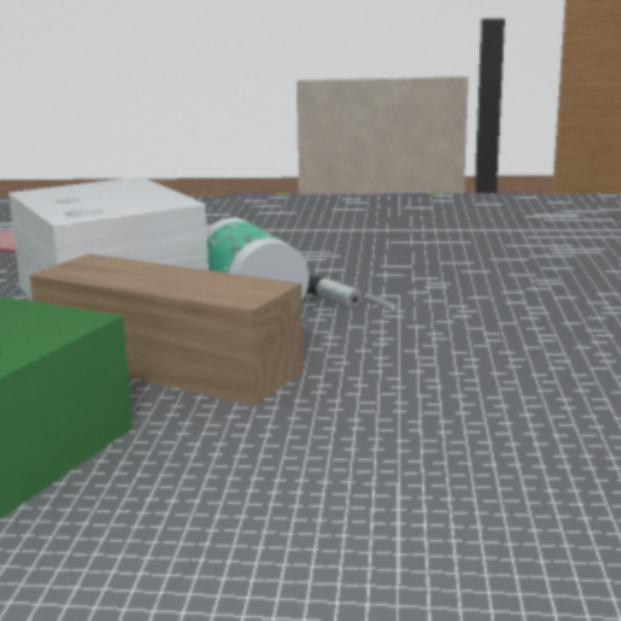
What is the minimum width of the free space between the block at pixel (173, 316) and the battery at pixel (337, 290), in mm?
116
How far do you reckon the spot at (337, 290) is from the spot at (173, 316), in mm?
182
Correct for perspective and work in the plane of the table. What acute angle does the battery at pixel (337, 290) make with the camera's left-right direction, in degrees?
52
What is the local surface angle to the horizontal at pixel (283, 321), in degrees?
90
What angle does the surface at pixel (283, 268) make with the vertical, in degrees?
0
